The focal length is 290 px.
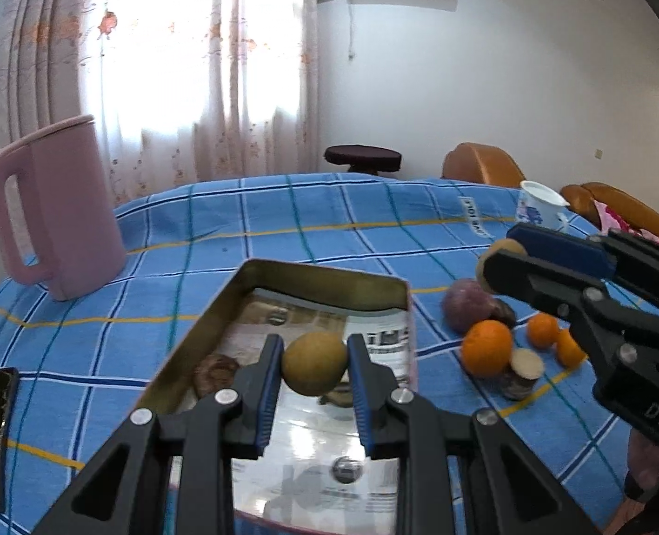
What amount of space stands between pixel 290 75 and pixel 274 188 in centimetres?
189.9

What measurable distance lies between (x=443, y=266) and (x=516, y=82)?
2621 mm

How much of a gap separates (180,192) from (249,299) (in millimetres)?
248

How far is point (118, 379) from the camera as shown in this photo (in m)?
0.17

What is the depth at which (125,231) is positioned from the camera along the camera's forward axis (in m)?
0.36

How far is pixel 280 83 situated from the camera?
1.72 meters

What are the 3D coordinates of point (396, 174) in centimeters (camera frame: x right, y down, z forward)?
(61.6, -85.1, 245.0)

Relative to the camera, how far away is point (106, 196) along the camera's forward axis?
27.2 centimetres

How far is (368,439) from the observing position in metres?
0.07

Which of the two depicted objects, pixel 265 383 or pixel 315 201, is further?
pixel 315 201

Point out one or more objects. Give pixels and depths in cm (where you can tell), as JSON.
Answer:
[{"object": "rectangular gold-walled metal tin", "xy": [323, 280], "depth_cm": 25.0}, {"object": "dark wrinkled fruit", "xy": [216, 374], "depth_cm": 16.1}, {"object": "purplish round fruit", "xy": [467, 304], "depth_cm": 22.3}, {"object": "tan-topped disc", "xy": [526, 365], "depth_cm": 17.2}, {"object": "smooth pink jug", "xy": [56, 213]}]

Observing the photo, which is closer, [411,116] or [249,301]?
[249,301]

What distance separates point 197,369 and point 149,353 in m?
0.08

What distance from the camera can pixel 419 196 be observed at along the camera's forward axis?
1.459 feet

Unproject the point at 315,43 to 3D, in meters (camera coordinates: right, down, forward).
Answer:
(-0.091, -1.869, 1.833)

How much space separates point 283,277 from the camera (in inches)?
10.15

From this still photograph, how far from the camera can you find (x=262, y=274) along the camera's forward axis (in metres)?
0.26
